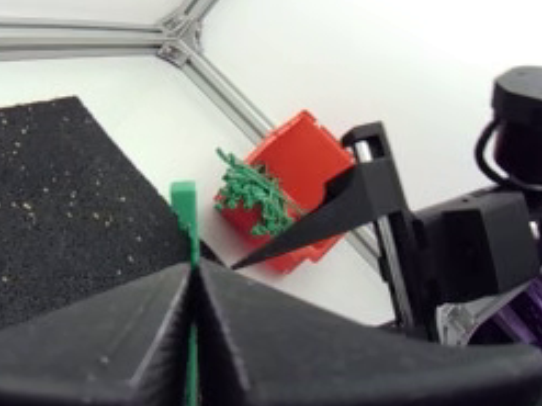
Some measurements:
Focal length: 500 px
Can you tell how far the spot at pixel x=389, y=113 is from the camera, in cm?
81.6 centimetres
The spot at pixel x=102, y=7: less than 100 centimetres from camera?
yep
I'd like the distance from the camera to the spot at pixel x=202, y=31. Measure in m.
0.871 metres
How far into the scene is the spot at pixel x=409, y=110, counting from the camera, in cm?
80.6 centimetres
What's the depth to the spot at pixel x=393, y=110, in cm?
81.4 centimetres
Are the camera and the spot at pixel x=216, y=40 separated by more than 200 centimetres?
nope
